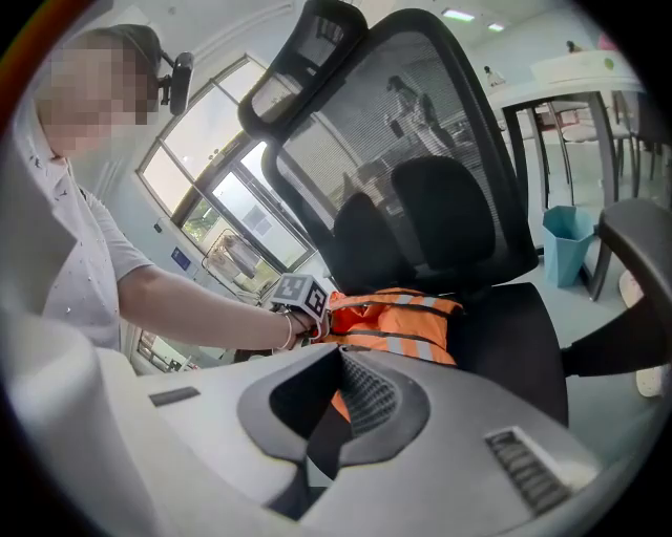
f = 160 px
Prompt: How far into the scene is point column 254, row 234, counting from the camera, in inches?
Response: I'd say 115.2 inches.

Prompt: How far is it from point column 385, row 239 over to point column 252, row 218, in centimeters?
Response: Roughly 314.6 centimeters.

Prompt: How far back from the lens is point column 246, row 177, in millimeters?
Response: Point column 246, row 177 sits about 2520 millimeters away.

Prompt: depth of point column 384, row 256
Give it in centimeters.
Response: Roughly 34.9 centimeters.

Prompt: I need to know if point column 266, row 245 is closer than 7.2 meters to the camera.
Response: yes

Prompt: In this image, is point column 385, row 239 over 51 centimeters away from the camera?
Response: no

